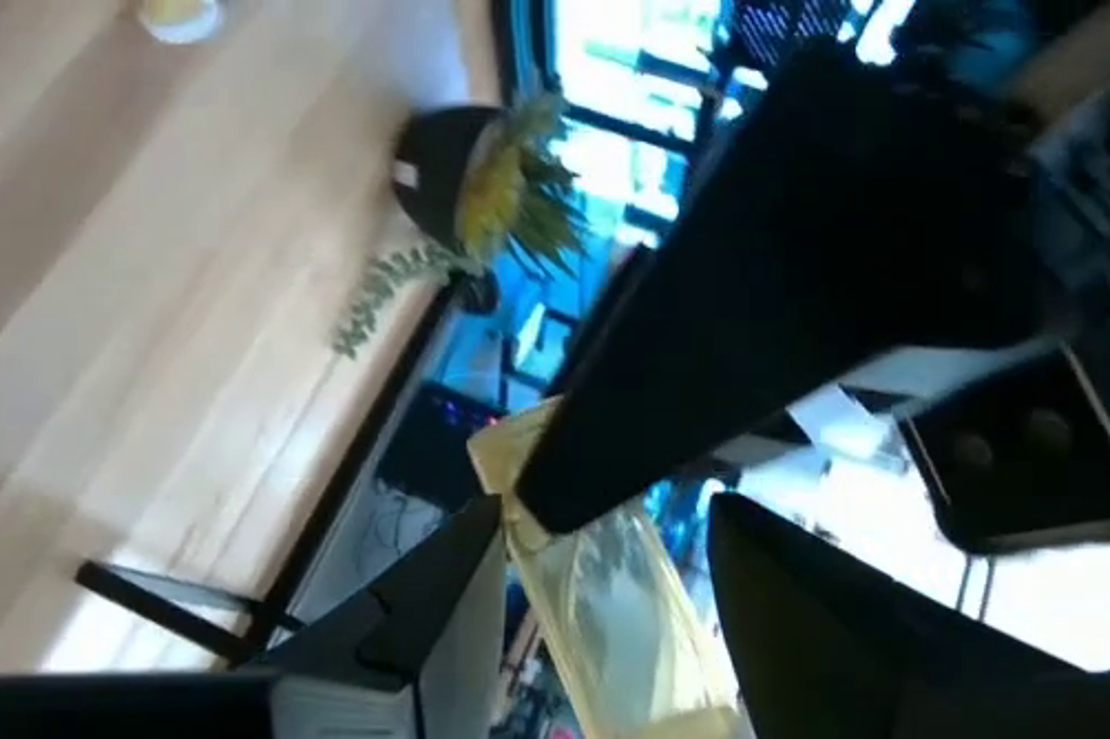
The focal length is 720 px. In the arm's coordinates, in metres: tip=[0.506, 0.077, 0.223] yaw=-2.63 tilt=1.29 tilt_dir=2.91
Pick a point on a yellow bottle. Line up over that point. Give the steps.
Yellow bottle: pixel (648, 684)
Where the gripper would land: (586, 508)
Gap right in the picture ≈ -0.017 m, after correcting for the viewing angle (in raw pixels, the point is right of the landing spot)
Gap up in the picture ≈ -0.018 m
Picture right, in the arm's axes = (cos(yaw), sin(yaw)) = (cos(-2.63), sin(-2.63)) = (-0.872, -0.490)
Picture up, in the arm's axes = (-sin(yaw), cos(yaw)) = (0.490, -0.872)
Move = gap right · picture right + gap up · picture up = -0.017 · (-0.872, -0.490) + (-0.018) · (0.490, -0.872) = (0.006, 0.024) m
Goal = tip + move = (0.506, 0.077) + (0.006, 0.024) = (0.512, 0.101) m
Length of the move = √(0.006² + 0.024²) = 0.025 m
Lined up before the move (within 0.02 m)? 0.025 ≥ 0.02, so no
